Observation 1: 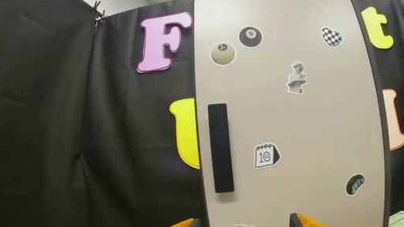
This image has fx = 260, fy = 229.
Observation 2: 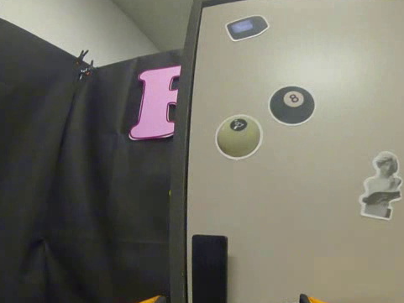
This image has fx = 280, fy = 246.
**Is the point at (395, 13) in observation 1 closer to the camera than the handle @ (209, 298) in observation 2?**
no

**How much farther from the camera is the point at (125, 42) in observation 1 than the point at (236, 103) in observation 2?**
0.959 m

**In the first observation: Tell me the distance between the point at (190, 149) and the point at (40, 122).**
around 0.723 m

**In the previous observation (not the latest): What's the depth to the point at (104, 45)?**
around 1.307 m

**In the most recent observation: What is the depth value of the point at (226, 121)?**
around 0.268 m

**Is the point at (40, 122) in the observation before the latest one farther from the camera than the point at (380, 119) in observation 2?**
yes

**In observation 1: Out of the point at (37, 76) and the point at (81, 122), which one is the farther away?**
the point at (81, 122)

